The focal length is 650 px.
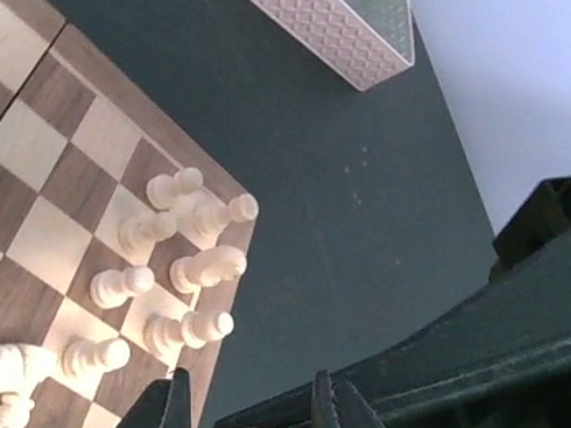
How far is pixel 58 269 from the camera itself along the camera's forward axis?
9.97 inches

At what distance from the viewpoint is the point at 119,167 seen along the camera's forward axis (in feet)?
0.958

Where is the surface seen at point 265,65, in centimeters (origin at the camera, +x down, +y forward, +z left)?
(-10.6, 45.8, 1.4)

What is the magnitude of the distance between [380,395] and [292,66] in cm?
40.9

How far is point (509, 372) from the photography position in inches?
4.01

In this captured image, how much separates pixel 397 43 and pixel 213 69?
0.709ft

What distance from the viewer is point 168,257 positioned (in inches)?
11.87

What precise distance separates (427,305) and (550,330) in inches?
17.74

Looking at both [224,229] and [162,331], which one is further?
[224,229]

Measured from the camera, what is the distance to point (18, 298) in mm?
236

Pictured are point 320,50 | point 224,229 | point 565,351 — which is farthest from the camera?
point 320,50

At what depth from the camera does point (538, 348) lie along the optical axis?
10.2 cm

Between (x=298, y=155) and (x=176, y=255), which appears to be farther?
(x=298, y=155)

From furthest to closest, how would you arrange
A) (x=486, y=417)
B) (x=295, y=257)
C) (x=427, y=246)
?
(x=427, y=246), (x=295, y=257), (x=486, y=417)

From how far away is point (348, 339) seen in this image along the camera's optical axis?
44.0 centimetres

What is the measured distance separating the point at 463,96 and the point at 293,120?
0.356 metres

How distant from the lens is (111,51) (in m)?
0.343

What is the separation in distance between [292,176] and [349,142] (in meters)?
0.096

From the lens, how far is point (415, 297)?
0.530m

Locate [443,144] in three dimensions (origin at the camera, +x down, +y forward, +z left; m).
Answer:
(-0.073, 0.675, -0.162)

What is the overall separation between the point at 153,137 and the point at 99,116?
1.26 inches

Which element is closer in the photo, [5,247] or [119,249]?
[5,247]

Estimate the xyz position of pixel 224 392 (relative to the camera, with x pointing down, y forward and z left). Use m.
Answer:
(0.093, 0.338, 0.032)
